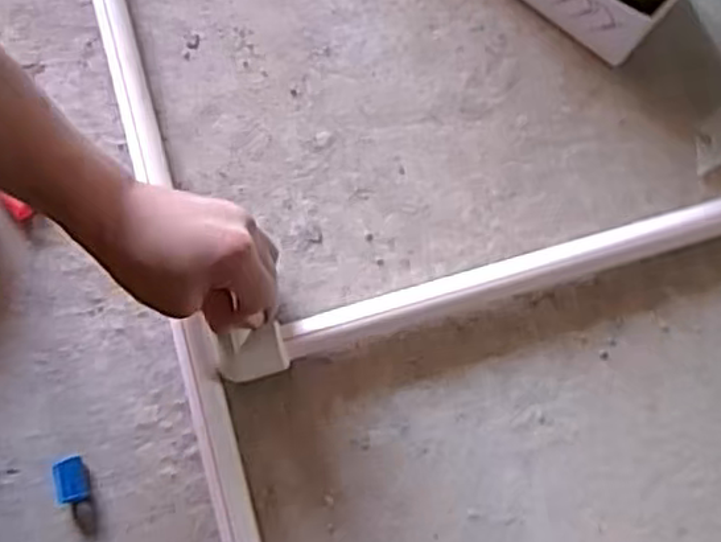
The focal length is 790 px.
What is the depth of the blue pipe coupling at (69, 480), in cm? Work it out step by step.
Endpoints: (71, 455), (71, 505)
Actual size ≈ 3.5 cm
Size in the image = 505 - 455 = 50 px
Depth = focal length * actual size / size in the image = 790 * 3.5 / 50 = 55.3 cm
